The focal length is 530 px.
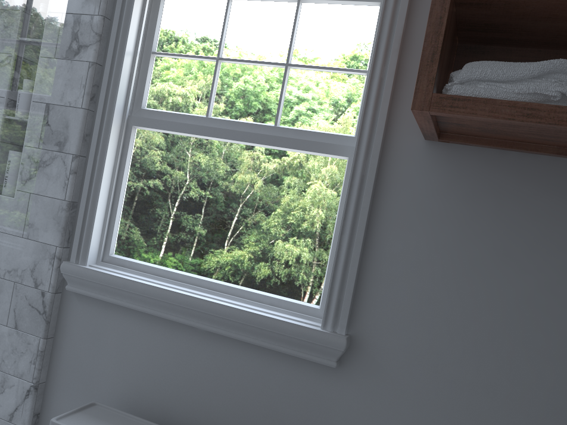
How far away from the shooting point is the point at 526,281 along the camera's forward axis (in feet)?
4.47

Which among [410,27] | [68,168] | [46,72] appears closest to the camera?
[410,27]

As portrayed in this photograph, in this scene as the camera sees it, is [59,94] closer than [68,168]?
No

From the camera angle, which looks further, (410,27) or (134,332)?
(134,332)

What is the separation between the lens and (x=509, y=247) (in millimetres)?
1379

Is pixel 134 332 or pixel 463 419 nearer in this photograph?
pixel 463 419

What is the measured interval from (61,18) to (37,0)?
26 centimetres

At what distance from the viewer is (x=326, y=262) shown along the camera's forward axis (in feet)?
44.9

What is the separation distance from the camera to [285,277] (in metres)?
13.7

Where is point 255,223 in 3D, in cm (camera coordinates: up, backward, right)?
(-29, -1395, -73)

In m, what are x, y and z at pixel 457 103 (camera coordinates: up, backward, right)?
(0.23, -1.10, 0.36)

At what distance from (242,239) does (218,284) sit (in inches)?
481

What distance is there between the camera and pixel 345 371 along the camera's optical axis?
4.94 feet

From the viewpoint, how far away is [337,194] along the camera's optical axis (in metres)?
14.0

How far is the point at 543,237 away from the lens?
1353 millimetres

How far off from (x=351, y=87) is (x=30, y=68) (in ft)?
35.2

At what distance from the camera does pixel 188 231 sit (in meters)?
13.8

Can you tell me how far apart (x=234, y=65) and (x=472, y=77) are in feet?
46.4

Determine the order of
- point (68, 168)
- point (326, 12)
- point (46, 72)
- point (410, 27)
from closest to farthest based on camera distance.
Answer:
1. point (410, 27)
2. point (68, 168)
3. point (46, 72)
4. point (326, 12)

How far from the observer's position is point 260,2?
1489 cm

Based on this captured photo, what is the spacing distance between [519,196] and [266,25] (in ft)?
47.5

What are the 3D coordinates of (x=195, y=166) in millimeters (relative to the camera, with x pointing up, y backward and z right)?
(1215, -14099, -2345)

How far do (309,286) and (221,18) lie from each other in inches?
306
